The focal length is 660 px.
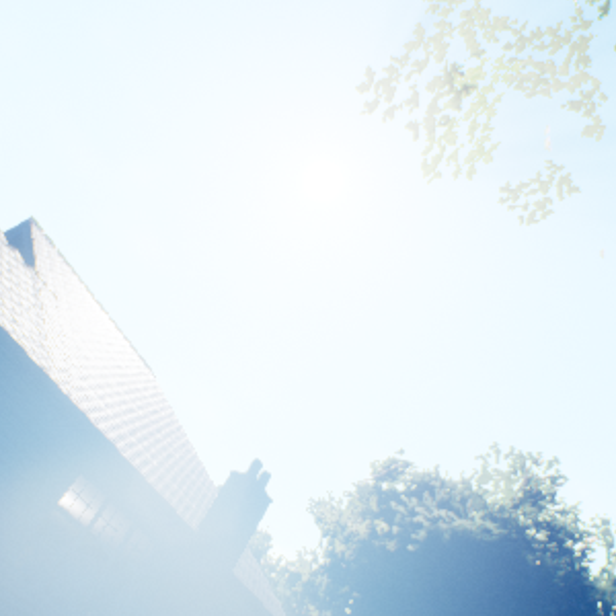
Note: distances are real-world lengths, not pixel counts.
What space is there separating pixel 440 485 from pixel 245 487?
43064 mm

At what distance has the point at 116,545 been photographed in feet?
54.7

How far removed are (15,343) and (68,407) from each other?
4.62 ft

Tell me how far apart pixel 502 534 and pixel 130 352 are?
3145 centimetres

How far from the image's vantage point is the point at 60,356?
11.0 meters

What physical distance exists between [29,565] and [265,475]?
41.7 feet

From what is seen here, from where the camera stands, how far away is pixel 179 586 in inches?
479

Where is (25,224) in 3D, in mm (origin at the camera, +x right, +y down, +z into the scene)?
(-6766, -1904, 15418)

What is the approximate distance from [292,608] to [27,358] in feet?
176

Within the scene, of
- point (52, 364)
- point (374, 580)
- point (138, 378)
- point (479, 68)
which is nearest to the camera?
point (479, 68)

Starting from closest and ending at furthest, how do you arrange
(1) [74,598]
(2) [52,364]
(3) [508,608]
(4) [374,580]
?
(2) [52,364]
(1) [74,598]
(3) [508,608]
(4) [374,580]

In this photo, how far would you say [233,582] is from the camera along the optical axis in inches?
534

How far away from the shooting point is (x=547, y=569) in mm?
42632

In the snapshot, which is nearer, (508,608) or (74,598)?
(74,598)

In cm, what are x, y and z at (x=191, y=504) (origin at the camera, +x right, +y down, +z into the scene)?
(-258, 438, 1384)

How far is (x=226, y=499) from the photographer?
44.1 ft

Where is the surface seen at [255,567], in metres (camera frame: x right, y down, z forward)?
(-1.38, 6.88, 16.39)

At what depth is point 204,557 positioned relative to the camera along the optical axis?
1250 centimetres

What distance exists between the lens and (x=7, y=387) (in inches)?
375

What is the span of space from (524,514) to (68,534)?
1378 inches

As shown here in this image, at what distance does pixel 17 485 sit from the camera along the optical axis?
380 inches
